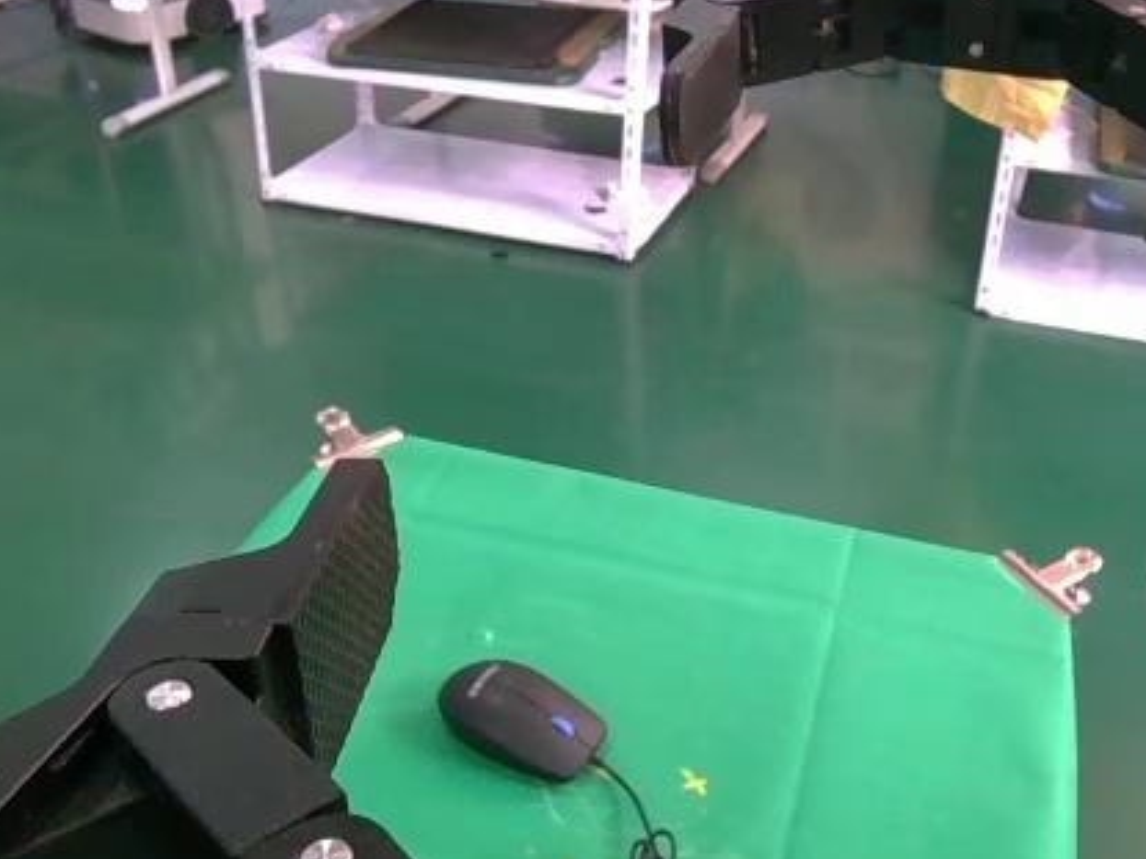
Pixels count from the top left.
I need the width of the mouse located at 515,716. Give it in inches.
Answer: 2.2 in.
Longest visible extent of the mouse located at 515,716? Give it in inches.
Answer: 4.1 in.
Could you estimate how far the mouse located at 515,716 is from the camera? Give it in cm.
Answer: 73.1 cm.
